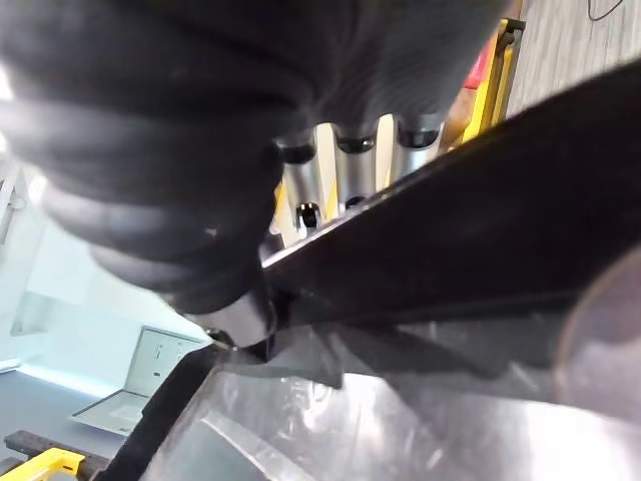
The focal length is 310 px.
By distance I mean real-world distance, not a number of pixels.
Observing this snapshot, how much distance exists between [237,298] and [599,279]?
0.093 metres

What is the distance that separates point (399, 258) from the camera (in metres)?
0.102

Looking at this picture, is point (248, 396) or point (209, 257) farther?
point (248, 396)

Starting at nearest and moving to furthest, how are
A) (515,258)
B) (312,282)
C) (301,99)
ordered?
(301,99) < (515,258) < (312,282)

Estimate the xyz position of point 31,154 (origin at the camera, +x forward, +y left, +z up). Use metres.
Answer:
(0.053, 0.046, 0.017)

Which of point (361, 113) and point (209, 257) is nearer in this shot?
point (209, 257)

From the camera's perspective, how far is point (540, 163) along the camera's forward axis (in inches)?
2.71

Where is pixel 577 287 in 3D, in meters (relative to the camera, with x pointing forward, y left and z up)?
(0.084, -0.072, -0.008)

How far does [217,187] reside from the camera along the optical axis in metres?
0.061

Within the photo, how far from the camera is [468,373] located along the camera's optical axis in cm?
9.6

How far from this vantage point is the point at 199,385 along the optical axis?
0.172 meters

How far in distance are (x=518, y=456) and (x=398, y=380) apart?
0.037 meters

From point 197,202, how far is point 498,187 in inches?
2.71

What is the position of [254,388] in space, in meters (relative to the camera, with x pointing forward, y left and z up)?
(0.138, 0.022, -0.057)

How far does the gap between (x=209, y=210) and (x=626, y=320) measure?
0.341 ft

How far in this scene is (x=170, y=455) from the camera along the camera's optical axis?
6.04 inches

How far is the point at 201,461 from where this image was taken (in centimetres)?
13.7

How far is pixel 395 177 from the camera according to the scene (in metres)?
0.131

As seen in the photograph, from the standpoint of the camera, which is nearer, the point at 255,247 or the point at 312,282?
the point at 255,247

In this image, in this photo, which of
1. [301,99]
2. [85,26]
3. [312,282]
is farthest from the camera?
[312,282]

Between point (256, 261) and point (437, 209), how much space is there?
0.049 m

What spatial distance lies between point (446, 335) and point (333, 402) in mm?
48

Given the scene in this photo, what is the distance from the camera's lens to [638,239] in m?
0.074
